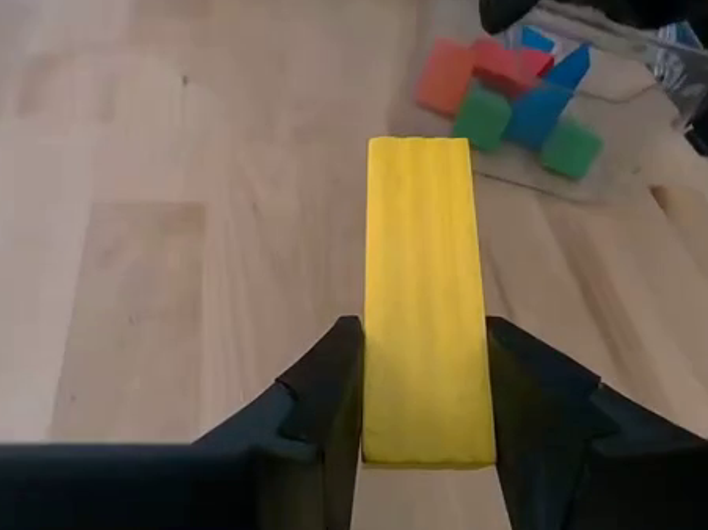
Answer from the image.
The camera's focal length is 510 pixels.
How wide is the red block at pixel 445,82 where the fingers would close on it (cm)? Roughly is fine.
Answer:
3 cm.
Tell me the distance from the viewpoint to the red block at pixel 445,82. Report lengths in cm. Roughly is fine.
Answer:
32 cm.
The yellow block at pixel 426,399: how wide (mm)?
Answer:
23 mm.
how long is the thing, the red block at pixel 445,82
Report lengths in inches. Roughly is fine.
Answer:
2 in.
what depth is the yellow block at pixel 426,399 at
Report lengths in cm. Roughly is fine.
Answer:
9 cm.
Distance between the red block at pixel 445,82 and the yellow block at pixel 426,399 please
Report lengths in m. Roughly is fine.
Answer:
0.27 m.
